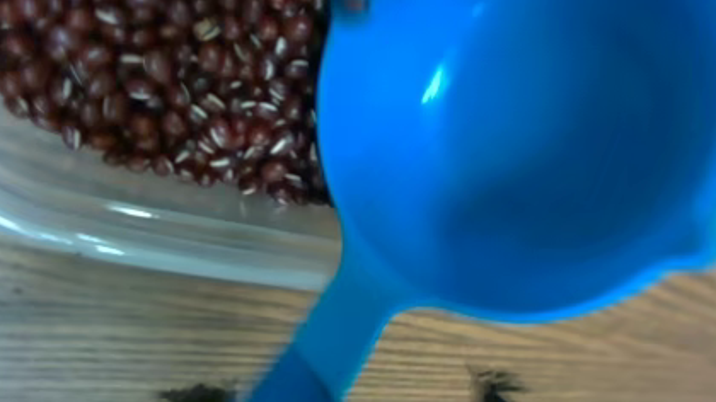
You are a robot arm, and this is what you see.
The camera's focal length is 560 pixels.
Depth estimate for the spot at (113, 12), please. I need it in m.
roughly 0.119 m
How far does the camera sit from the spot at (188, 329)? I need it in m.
roughly 0.208 m
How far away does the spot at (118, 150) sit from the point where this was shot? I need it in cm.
roughly 13.2 cm
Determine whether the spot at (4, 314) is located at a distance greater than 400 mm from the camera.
no
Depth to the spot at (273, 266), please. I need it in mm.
roughly 213 mm
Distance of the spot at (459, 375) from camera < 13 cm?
no
